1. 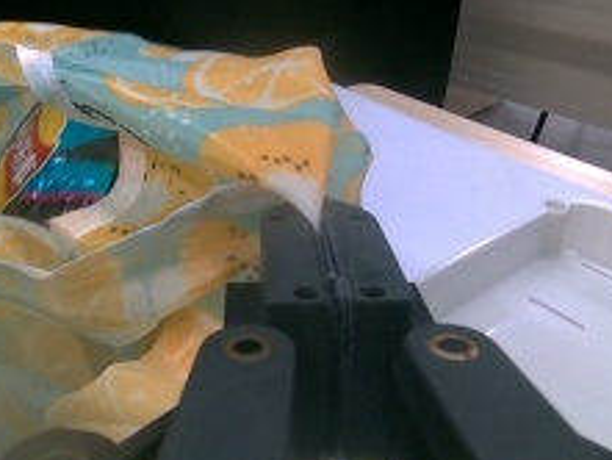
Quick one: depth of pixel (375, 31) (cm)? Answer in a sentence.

The estimated depth of pixel (375, 31) from the camera is 154.4 centimetres.

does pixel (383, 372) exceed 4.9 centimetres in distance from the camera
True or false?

true

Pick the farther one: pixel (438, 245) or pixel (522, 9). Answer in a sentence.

Of the pair pixel (438, 245) and pixel (522, 9), the one farther out is pixel (522, 9).

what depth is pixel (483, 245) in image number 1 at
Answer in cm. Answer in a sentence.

Pixel (483, 245) in image number 1 lies at roughly 35.9 centimetres from the camera.

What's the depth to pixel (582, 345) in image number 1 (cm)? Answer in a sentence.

Pixel (582, 345) in image number 1 is at a depth of 33.8 centimetres.

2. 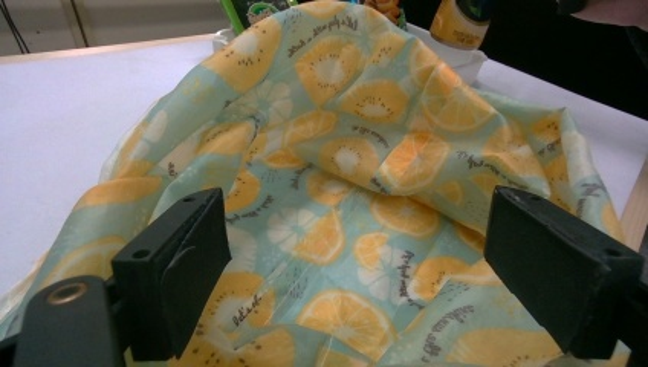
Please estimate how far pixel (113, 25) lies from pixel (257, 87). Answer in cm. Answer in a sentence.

Measured point to point, pixel (113, 25) and pixel (257, 87) are 150.1 centimetres apart.

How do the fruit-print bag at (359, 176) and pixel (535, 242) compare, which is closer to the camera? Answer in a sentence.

Between pixel (535, 242) and the fruit-print bag at (359, 176), the nearer to the camera turns out to be pixel (535, 242).

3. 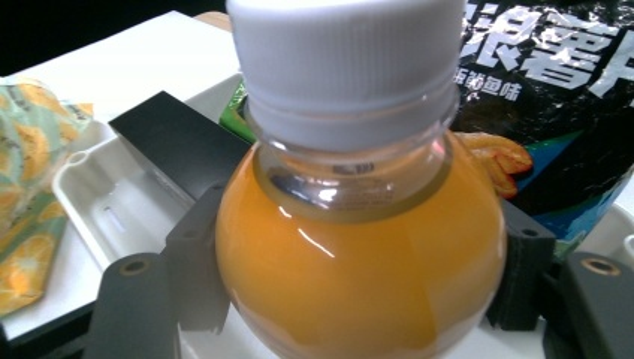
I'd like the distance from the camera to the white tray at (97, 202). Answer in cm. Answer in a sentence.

In camera coordinates, the white tray at (97, 202) has a depth of 25.7 centimetres.

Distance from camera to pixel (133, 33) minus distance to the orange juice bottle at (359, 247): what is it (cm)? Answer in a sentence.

How much farther pixel (133, 33) is than the orange juice bottle at (359, 247) from the camera: 45.6 centimetres.

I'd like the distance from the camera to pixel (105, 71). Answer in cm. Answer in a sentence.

The depth at pixel (105, 71) is 43.1 centimetres.

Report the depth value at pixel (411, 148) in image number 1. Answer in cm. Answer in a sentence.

Pixel (411, 148) in image number 1 sits 54.4 centimetres from the camera.

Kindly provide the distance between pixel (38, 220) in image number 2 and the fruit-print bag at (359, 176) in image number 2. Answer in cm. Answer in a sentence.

The straight-line distance between pixel (38, 220) in image number 2 and the fruit-print bag at (359, 176) in image number 2 is 20.3 centimetres.

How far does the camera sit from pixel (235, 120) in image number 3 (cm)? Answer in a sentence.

The camera is separated from pixel (235, 120) in image number 3 by 28.3 centimetres.

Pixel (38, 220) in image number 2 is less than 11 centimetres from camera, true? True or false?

false

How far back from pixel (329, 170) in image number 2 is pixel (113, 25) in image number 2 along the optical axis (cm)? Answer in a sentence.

Measured from the camera, pixel (113, 25) in image number 2 sits behind pixel (329, 170) in image number 2 by 105.3 centimetres.

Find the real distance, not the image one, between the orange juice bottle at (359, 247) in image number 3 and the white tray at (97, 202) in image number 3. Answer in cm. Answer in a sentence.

The white tray at (97, 202) in image number 3 lies at a distance from the orange juice bottle at (359, 247) in image number 3 of about 27.0 centimetres.

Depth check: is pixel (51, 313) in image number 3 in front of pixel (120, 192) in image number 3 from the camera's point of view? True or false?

true

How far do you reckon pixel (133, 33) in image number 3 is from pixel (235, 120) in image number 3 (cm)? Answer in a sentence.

Pixel (235, 120) in image number 3 lies at a distance from pixel (133, 33) in image number 3 of about 36.6 centimetres.

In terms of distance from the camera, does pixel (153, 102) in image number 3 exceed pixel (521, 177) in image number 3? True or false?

true

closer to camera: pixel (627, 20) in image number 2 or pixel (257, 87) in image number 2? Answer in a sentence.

Depth-wise, of pixel (627, 20) in image number 2 and pixel (257, 87) in image number 2, the nearer is pixel (257, 87) in image number 2.

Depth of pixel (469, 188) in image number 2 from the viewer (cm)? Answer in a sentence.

As far as I can tell, pixel (469, 188) in image number 2 is 21.0 centimetres from the camera.

